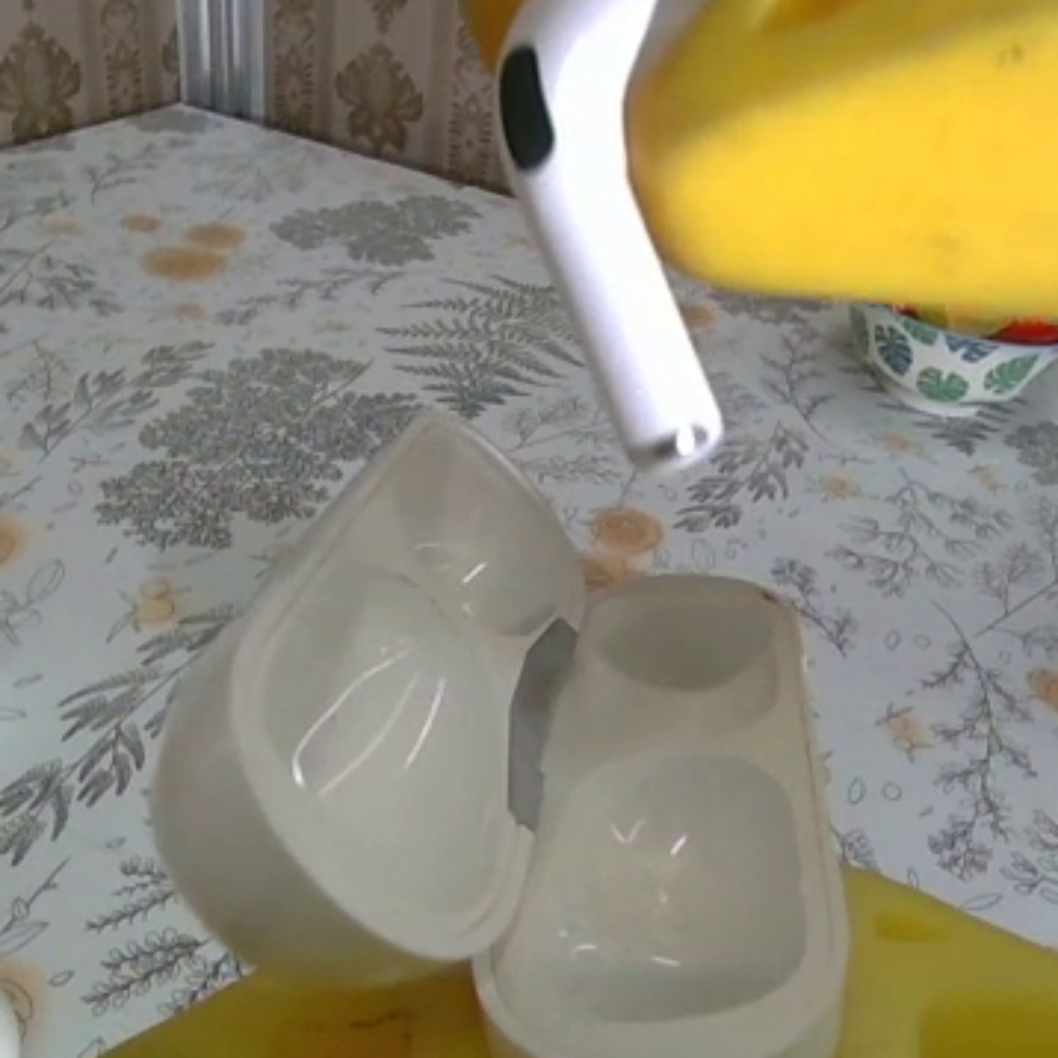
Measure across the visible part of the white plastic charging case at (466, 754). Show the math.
True size ≈ 3.8 cm
Edges: (233, 627), (845, 962)
Size in pixels = √((845 - 233)² + (962 - 627)²) = 698 px
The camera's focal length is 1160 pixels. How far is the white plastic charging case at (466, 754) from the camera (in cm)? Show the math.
Depth = focal length · true size / size in pixels = 1160 · 3.8 / 698 = 6.3 cm
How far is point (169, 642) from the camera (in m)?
0.343
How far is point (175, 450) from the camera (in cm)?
42.7
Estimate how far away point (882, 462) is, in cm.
51.4
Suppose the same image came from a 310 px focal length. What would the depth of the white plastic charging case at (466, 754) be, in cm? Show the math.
Depth = focal length · true size / size in pixels = 310 · 3.8 / 698 = 1.7 cm
